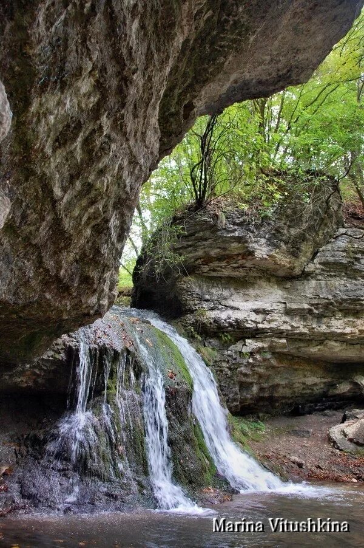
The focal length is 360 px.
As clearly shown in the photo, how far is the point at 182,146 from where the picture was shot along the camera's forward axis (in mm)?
9844

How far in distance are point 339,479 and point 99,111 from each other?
837 centimetres

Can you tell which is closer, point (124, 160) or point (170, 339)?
point (124, 160)

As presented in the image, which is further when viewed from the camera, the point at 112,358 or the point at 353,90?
the point at 353,90

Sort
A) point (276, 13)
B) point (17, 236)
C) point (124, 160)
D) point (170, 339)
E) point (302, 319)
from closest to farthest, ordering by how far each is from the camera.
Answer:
point (17, 236), point (124, 160), point (276, 13), point (170, 339), point (302, 319)

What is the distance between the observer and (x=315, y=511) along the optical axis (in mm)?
4855

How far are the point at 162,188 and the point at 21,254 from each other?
8.04 m

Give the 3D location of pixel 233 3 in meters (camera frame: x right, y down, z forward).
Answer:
(0.54, -2.81, 3.73)

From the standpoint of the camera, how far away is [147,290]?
11453 mm

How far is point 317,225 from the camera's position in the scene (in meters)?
10.6

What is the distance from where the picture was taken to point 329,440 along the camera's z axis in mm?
9297

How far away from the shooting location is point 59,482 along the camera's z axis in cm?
502

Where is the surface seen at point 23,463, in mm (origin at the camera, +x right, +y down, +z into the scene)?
(-2371, 2844, 5387)

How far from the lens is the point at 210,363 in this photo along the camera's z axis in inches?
366

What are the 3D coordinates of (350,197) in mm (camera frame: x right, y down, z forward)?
(6502, -2964, 13867)

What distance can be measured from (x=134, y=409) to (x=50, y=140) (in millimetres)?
4926

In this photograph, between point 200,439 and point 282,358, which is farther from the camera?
point 282,358

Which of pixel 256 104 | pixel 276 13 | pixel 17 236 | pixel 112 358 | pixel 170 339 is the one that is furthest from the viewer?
pixel 256 104

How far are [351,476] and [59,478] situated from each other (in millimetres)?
6125

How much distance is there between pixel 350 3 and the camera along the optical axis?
14.4 feet

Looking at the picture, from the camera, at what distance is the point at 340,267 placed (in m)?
10.8

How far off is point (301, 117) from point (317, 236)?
357cm

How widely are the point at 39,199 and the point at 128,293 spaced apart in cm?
1227
